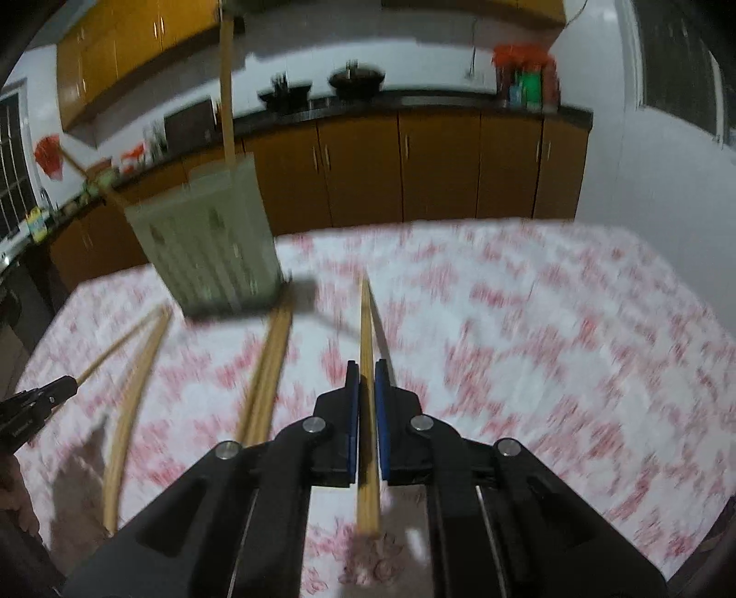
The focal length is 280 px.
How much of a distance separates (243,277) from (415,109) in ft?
4.131

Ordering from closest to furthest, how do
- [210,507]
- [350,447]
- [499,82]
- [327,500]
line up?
[210,507]
[350,447]
[327,500]
[499,82]

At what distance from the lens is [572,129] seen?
106.3cm

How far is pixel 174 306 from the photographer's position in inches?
12.04

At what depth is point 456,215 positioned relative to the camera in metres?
1.464

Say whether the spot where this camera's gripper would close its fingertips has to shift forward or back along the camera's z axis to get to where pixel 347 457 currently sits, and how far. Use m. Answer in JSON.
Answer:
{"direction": "back", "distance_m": 0.063}

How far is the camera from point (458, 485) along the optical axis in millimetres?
52

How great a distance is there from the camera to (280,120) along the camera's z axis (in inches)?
43.58

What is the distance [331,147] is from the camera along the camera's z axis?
1.210m

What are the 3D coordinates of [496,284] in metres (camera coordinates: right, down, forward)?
(0.142, -0.017, 0.285)

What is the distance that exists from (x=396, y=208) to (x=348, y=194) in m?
0.263

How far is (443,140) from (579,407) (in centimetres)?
136.2

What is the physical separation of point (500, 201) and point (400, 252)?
136.8 centimetres

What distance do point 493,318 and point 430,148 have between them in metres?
1.252

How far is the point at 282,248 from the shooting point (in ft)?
1.235

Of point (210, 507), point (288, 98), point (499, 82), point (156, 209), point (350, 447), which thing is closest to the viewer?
point (210, 507)

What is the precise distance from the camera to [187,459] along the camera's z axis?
0.523 ft

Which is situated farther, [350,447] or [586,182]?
[586,182]

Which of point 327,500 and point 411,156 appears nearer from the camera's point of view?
point 327,500

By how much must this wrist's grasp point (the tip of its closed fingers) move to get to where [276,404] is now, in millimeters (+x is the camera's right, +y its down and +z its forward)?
(-70, 43, 70)

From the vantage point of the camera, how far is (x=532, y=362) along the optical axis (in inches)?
7.92

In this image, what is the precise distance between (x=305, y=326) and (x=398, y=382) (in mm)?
105

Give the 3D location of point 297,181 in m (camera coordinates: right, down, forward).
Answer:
(-0.347, -0.600, 1.309)

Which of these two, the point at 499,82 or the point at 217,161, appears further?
the point at 499,82

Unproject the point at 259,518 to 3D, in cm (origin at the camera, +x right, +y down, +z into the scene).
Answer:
(-2.2, 4.5, 4.2)

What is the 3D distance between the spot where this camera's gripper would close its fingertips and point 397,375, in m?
0.088

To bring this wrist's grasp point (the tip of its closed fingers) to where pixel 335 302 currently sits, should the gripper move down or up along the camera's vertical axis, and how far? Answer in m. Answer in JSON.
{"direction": "up", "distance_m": 0.034}
